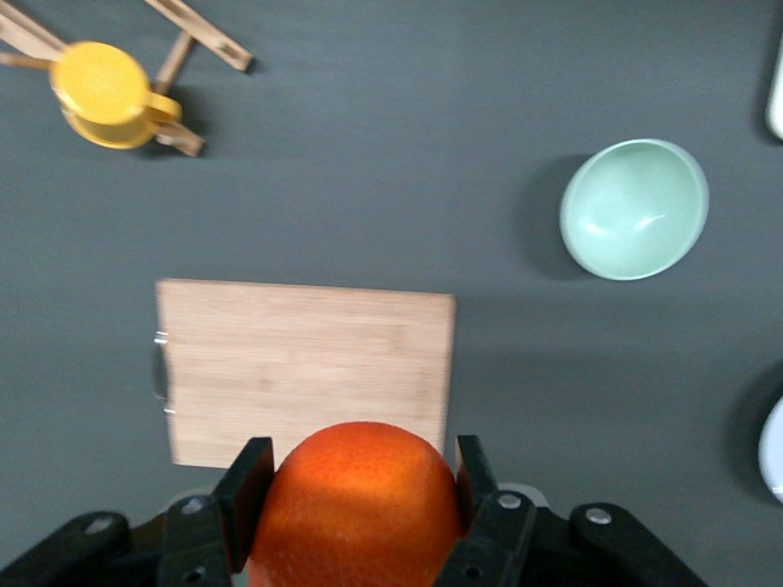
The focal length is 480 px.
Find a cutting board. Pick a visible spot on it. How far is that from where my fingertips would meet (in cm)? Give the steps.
Where the fingertips would meet: at (365, 477), depth ~ 16.4 cm
Cutting board: at (278, 361), depth ~ 54.6 cm
Forward = object depth - fingertip depth = 54.6 - 16.4 = 38.2 cm
Right of the fingertips ~ -12.4 cm
Down from the fingertips ~ 1.0 cm
Total distance = sqrt(forward**2 + right**2 + down**2) = sqrt(38.2**2 + (-12.4)**2 + 1.0**2) = 40.2 cm
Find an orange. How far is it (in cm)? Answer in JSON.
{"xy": [362, 508], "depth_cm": 12.5}
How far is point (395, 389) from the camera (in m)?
0.551
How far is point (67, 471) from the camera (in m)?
0.610
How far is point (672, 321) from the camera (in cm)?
53.2
